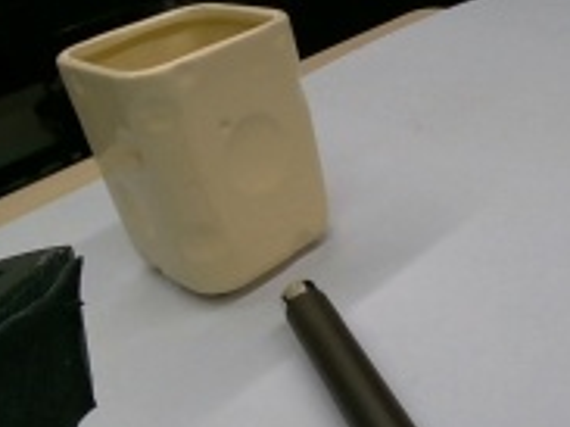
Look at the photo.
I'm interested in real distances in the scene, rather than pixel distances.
How far would I have to move to get from pixel (247,232) to pixel (453,110) in a straight line?
210 millimetres.

Can you tell how far pixel (415,347) is from the camera?
258 millimetres.

please estimate depth for pixel (453,110)
449 millimetres.

Distance of pixel (247,232) from the lens?
302 millimetres.

